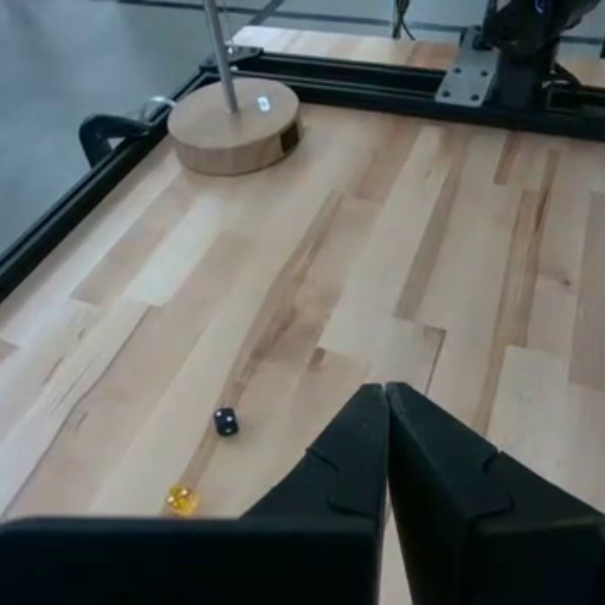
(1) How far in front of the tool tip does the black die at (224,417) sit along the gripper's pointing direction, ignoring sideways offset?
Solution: 21.4 cm.
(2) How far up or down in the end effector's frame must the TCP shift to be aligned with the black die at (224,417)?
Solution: Down: 13.4 cm.
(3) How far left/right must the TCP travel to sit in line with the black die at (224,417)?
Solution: Left: 8.4 cm.
